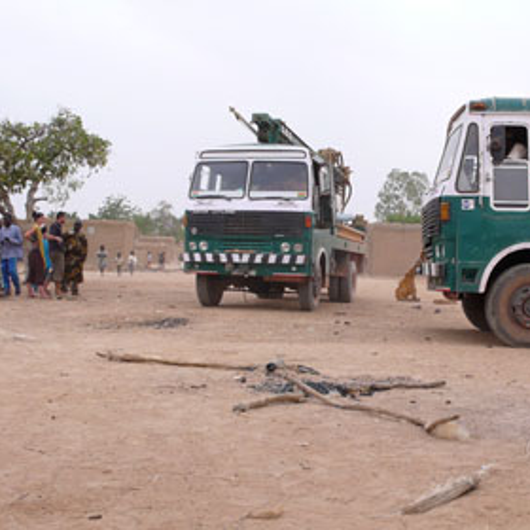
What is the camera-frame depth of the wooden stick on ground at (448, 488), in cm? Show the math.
Opposite edges: (400, 512), (494, 469)
True size parallel to the image plane ≈ 40.8 cm
Size in pixels = √((494 − 400)² + (512 − 469)²) = 103 px
Focal length ≈ 670 px
Depth = focal length × true size ÷ size in pixels = 670 × 40.8 ÷ 103 = 265.4 cm
